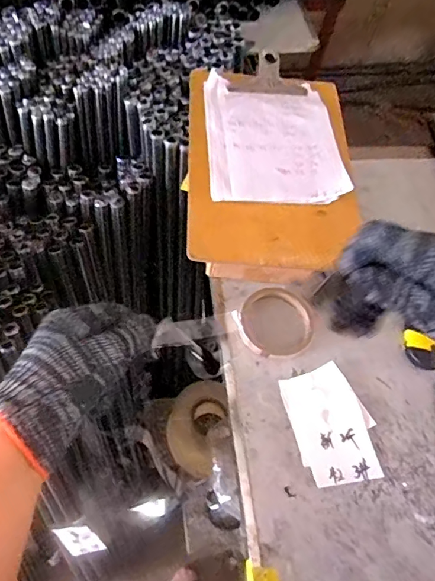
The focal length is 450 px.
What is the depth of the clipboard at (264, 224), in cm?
54.0
